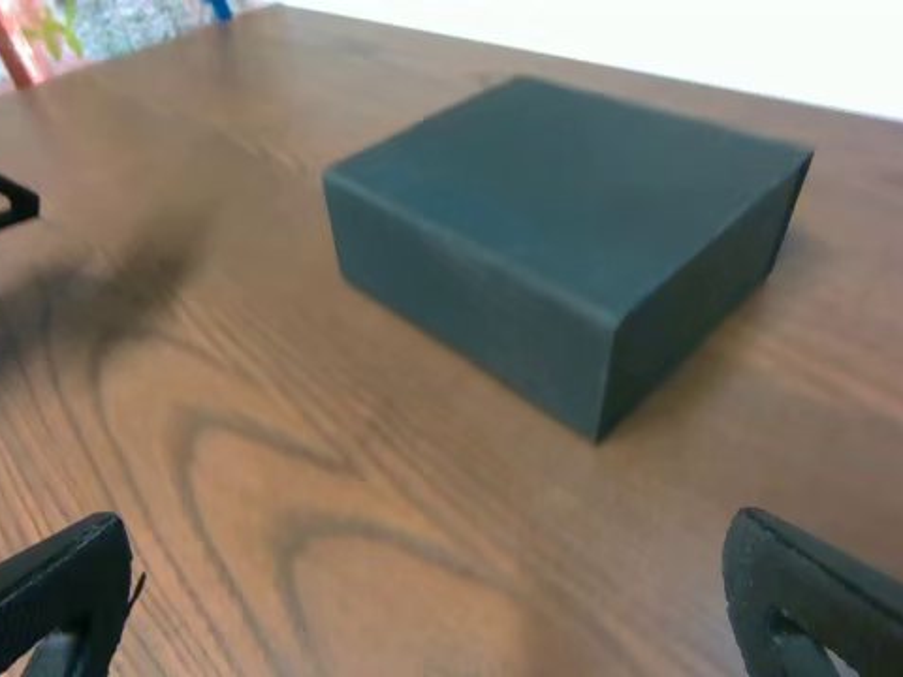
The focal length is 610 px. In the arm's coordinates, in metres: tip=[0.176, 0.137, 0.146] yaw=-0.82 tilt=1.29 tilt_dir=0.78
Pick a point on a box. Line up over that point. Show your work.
Box: pixel (559, 224)
Spot straight below the gripper: below the image
Gap right in the image ≈ 0.059 m
Gap up in the image ≈ 0.207 m
Image right, in the arm's axes = (cos(yaw), sin(yaw)) = (cos(-0.82), sin(-0.82)) = (0.682, -0.731)
Image up, in the arm's axes = (-sin(yaw), cos(yaw)) = (0.731, 0.682)
Move = gap right * image right + gap up * image up = 0.059 * (0.682, -0.731) + 0.207 * (0.731, 0.682) = (0.192, 0.098) m
New position = tip + move = (0.176, 0.137) + (0.192, 0.098) = (0.368, 0.235) m
Distance to move = sqrt(0.192^2 + 0.098^2) = 0.216 m
Lined up to begin with (within 0.02 m)? 0.216 >= 0.02, so no
